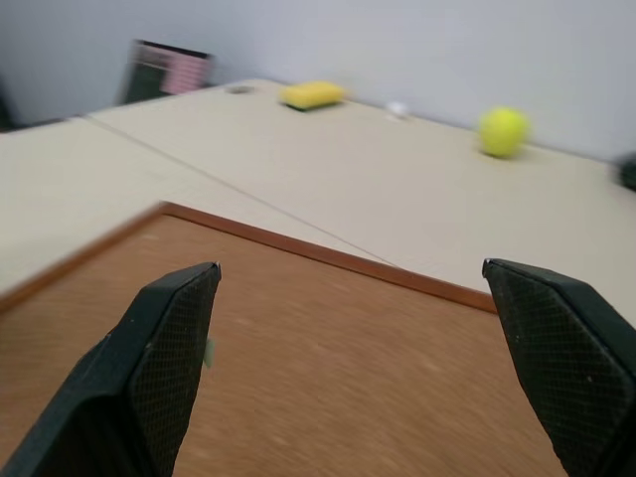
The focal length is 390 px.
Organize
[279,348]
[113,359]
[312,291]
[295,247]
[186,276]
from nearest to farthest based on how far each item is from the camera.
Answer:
[113,359], [186,276], [279,348], [312,291], [295,247]

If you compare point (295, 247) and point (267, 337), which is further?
point (295, 247)

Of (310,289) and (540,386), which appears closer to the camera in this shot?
(540,386)

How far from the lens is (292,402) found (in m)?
0.20

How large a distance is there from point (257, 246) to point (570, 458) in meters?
0.27

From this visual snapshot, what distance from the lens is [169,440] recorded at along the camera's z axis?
0.07 metres

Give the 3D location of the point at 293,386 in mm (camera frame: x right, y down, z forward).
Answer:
(-12, 80, 212)

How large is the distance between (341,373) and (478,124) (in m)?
0.51

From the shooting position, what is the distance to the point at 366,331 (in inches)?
9.74

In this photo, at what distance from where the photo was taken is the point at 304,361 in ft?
0.74

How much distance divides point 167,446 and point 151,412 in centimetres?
1.0

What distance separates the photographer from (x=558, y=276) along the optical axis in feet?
0.26

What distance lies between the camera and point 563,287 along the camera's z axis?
0.07m

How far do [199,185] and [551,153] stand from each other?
471 mm

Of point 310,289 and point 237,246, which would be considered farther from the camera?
point 237,246

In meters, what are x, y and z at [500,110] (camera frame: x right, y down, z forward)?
(0.239, -0.167, 0.502)

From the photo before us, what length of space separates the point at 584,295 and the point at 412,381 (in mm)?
160

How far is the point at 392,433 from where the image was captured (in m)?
0.19

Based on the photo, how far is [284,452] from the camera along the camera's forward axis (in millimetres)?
182

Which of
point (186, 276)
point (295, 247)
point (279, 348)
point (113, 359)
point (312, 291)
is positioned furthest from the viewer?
point (295, 247)

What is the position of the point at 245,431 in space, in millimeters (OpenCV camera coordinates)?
(-34, 94, 190)

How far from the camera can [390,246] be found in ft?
1.12

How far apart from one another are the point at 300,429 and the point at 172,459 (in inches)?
5.19
